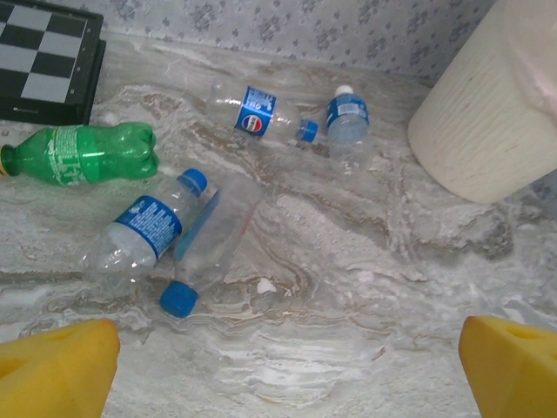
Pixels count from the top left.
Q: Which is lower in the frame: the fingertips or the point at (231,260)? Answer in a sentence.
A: The fingertips are lower in the frame.
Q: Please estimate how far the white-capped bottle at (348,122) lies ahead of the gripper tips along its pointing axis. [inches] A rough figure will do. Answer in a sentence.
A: Along the tool axis, the white-capped bottle at (348,122) sits beyond the tool tip by 17 in.
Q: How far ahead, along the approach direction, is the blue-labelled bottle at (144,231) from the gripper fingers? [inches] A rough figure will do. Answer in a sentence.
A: Depth-wise, along the approach, the blue-labelled bottle at (144,231) lies in front of the fingers by 8 in.
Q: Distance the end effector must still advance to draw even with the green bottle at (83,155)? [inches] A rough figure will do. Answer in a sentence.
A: Only counting the approach direction, the green bottle at (83,155) is forward of the fingertip plane by 10 in.
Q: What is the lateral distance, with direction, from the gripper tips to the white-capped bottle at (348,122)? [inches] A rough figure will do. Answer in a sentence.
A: The side-to-side move that centers the gripper on the white-capped bottle at (348,122) is 4 in right.
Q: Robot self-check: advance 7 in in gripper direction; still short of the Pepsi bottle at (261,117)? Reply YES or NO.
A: YES
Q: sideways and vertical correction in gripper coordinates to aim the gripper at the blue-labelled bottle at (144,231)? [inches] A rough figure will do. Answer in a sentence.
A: Aligning the claw with the blue-labelled bottle at (144,231) in the gripper's frame takes 5 in left and 3 in down.
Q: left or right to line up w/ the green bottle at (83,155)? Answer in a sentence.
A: Aligning the TCP with the green bottle at (83,155) requires a shift to the left.
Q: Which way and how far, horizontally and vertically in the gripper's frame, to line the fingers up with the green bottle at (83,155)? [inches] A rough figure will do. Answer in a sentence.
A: In the gripper frame, pointing the fingers straight at the green bottle at (83,155) calls for a shift of 8 in left and 1 in down.
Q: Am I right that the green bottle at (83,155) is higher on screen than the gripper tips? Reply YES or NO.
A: YES.
